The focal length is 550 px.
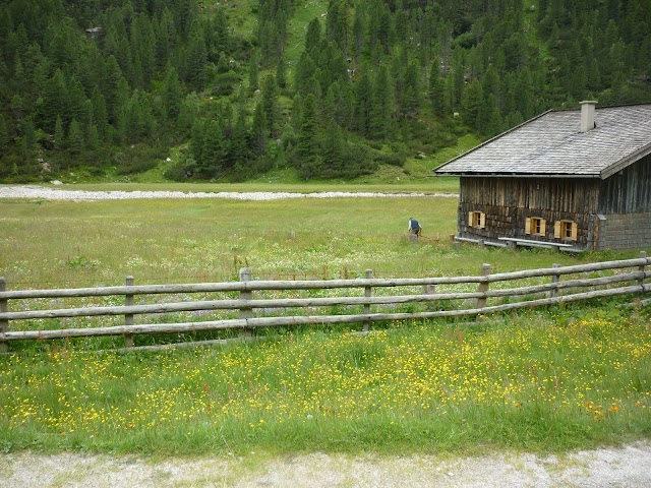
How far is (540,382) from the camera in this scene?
9266mm

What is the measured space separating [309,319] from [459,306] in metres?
4.09

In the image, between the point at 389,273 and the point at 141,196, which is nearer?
the point at 389,273

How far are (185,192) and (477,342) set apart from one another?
60744mm

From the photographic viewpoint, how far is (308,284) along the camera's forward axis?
1184 centimetres

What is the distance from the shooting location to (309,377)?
9.50 m

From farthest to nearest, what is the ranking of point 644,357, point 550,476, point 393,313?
point 393,313 → point 644,357 → point 550,476

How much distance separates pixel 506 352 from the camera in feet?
35.6

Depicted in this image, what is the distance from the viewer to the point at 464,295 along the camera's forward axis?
13.0m

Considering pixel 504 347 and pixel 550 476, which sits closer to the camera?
pixel 550 476

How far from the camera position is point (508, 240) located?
29766 mm

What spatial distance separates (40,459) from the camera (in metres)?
6.81

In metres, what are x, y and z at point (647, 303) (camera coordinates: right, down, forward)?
(8.76, 1.62, 14.86)

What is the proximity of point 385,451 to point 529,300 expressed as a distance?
8728 mm

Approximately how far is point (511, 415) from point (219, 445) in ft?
13.1

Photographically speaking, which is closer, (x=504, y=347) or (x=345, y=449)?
(x=345, y=449)

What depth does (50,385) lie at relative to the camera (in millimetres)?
9117

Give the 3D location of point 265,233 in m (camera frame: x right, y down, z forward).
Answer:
(-3.60, -0.65, 33.09)

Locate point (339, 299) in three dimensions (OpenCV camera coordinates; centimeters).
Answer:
(30, 121, 1190)

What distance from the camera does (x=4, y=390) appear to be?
8875 mm

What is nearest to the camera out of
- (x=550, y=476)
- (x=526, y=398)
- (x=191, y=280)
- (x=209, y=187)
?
(x=550, y=476)

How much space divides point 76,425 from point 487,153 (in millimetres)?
29866

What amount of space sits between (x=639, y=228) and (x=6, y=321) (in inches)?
1079
